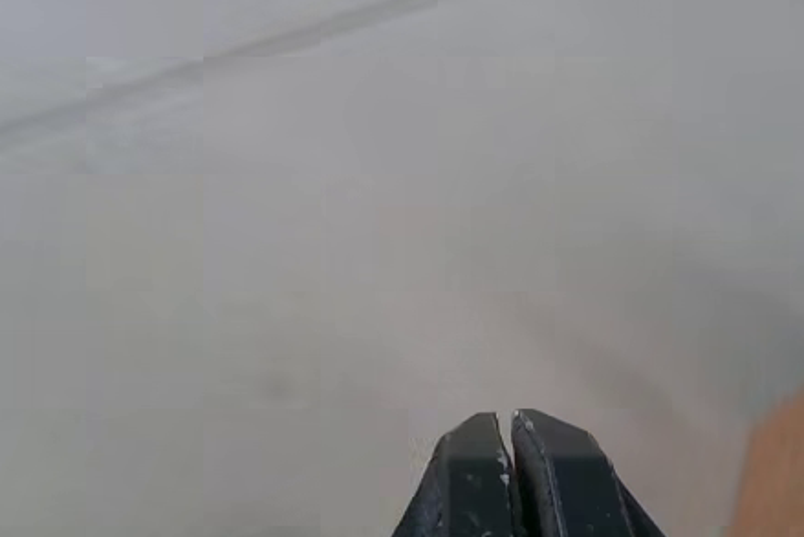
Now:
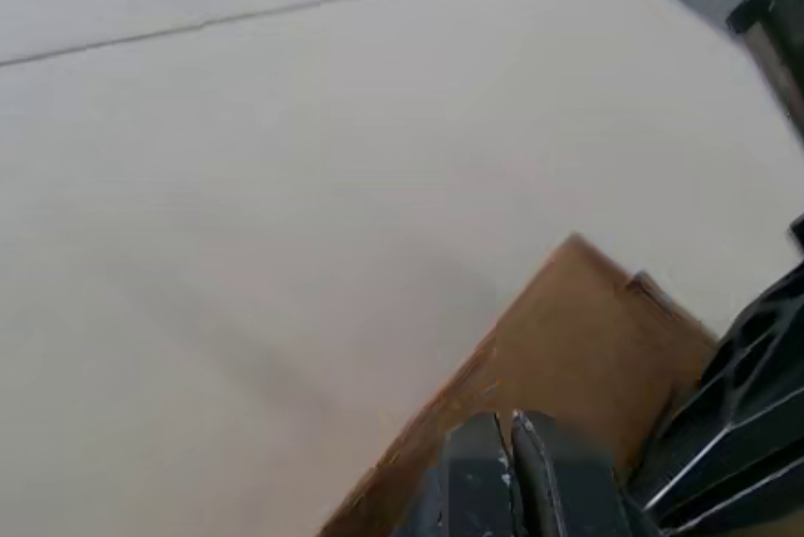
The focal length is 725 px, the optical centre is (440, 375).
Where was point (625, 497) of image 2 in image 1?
on the gripper
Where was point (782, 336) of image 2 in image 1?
moved
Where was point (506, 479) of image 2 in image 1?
on the gripper
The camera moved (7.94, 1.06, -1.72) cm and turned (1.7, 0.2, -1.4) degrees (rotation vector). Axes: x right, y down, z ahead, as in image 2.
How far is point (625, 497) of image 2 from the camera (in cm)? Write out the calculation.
Match in image 1: it moves with the camera, so can't triangulate
Estimated depth ≈ 7.0 cm
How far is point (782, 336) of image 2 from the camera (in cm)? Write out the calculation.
Match in image 1: it moved, so can't triangulate
Estimated depth ≈ 11.2 cm
